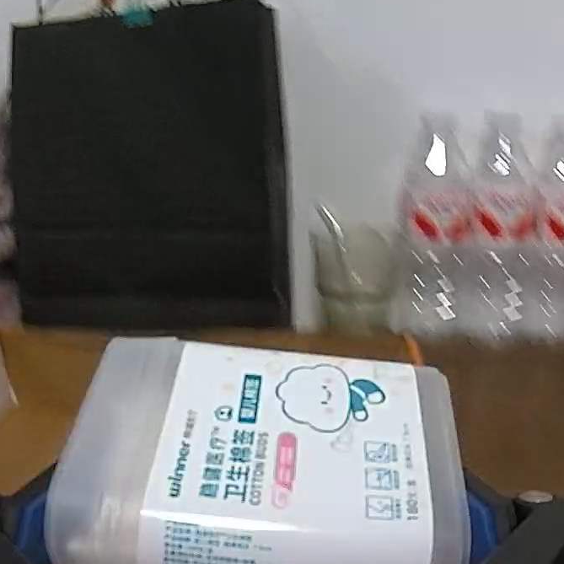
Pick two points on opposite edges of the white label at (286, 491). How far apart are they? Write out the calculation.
Actual size ≈ 4.6 cm
Edge pixels: (149, 478), (431, 506)
Size in the image = √((431 − 149)² + (506 − 478)²) = 283 px
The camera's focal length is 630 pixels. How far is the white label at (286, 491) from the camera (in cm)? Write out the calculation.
Distance from the camera = focal length × actual size ÷ size in the image = 630 × 4.6 ÷ 283 = 10.2 cm
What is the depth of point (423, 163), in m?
0.561
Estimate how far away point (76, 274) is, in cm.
57.8
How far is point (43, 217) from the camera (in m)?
0.567
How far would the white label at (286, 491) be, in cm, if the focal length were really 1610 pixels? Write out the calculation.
Distance from the camera = focal length × actual size ÷ size in the image = 1610 × 4.6 ÷ 283 = 26.2 cm
